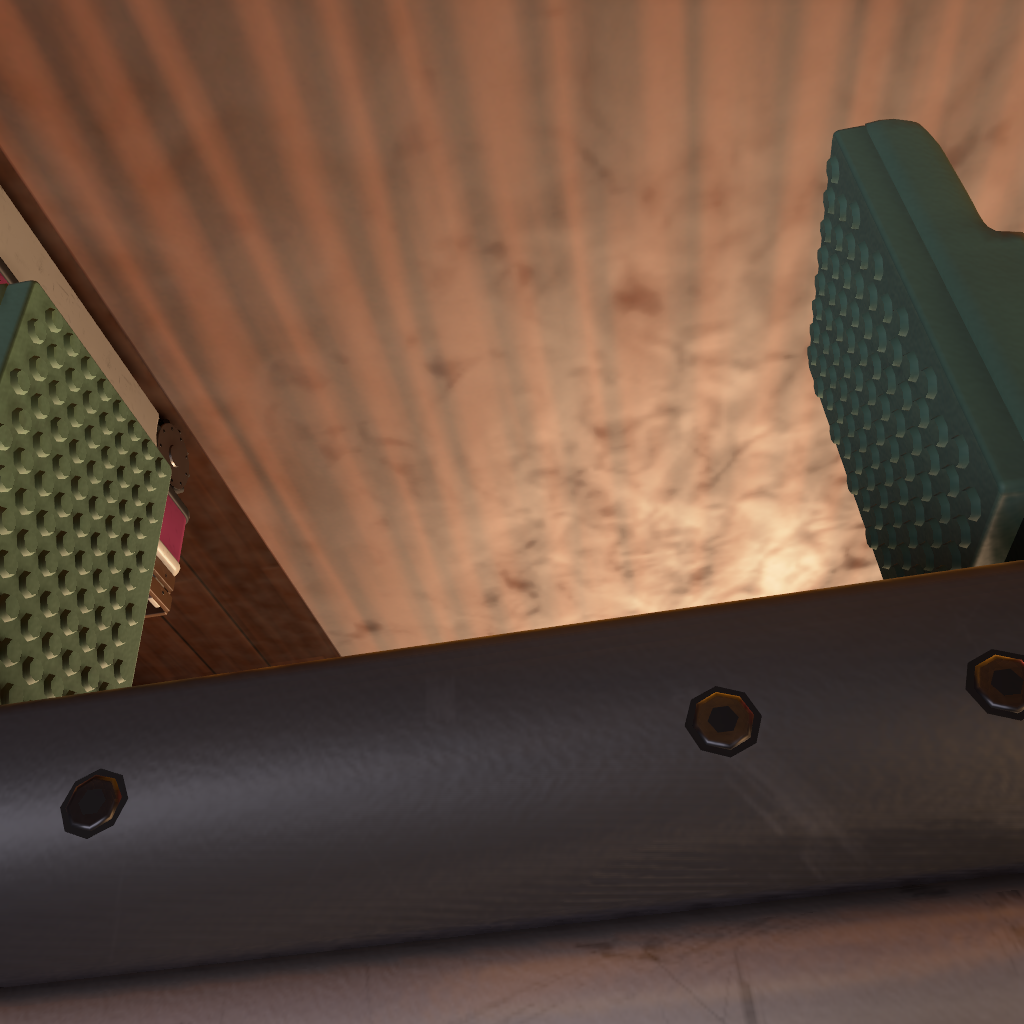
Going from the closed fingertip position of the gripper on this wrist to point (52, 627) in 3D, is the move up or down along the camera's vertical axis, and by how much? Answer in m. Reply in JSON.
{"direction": "down", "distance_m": 0.038}

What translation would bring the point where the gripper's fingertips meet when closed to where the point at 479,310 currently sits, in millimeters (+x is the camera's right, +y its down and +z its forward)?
(-5, -57, 268)

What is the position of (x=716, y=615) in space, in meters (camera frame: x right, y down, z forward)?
(0.014, 0.007, 0.068)

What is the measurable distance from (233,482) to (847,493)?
1.037 ft

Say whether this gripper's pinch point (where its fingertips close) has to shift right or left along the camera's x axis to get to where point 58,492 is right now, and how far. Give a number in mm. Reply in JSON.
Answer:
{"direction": "left", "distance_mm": 46}

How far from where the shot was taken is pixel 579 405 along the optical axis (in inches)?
17.57

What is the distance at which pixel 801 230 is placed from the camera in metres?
0.374

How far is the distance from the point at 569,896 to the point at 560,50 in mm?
306

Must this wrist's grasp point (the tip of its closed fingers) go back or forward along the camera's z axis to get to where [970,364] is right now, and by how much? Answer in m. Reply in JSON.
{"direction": "back", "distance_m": 0.043}

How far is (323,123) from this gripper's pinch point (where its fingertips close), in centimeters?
23.1

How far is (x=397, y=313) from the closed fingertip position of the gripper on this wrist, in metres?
0.275

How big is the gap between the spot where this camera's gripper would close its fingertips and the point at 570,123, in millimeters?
232

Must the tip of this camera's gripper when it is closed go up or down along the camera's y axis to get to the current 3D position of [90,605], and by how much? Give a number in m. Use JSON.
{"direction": "down", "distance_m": 0.036}

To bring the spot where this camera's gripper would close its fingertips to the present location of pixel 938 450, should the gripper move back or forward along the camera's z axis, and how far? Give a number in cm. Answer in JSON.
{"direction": "back", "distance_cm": 3.8}

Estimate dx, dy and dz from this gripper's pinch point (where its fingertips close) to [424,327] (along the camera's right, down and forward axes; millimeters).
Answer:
(-28, -51, 273)

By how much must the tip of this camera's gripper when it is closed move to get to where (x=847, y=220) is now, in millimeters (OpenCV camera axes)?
(45, -7, -22)

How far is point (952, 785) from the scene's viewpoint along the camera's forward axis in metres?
0.058

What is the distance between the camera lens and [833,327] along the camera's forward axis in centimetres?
11.9

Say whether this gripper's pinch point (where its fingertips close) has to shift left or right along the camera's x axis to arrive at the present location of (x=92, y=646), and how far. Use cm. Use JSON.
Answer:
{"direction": "left", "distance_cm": 4.3}
